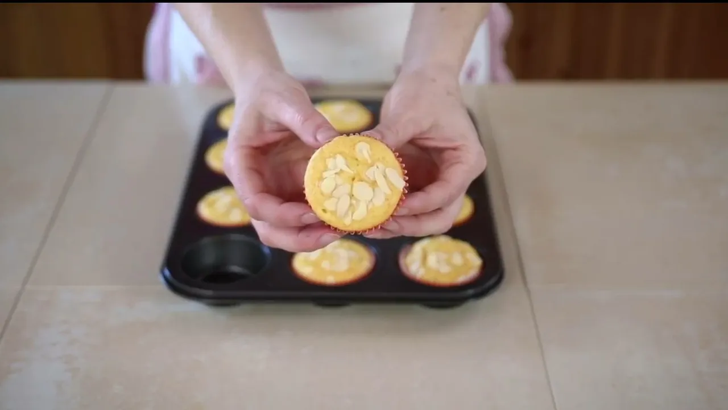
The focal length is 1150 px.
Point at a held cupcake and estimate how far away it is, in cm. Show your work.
Location: (355, 183)
Edges: (303, 184), (406, 182)
Apparent size = √((406 − 303)² + (184 − 182)²) = 103 px
True size ≈ 7.1 cm
Distance from the camera = focal length × true size ÷ apparent size = 1150 × 7.1 ÷ 103 = 79.3 cm
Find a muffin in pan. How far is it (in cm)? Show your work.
Location: (335, 263)
Edges: (292, 269), (374, 258)
Apparent size = √((374 − 292)² + (269 − 258)²) = 83 px
True size ≈ 6.4 cm
Distance from the camera = focal length × true size ÷ apparent size = 1150 × 6.4 ÷ 83 = 88.7 cm
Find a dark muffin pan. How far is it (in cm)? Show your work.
Location: (268, 269)
Edges: (169, 242), (501, 269)
Apparent size = √((501 − 169)² + (269 − 242)²) = 333 px
True size ≈ 26.1 cm
Distance from the camera = focal length × true size ÷ apparent size = 1150 × 26.1 ÷ 333 = 90.1 cm
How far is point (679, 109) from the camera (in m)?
1.109
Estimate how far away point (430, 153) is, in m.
0.895
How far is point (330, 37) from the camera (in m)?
1.144
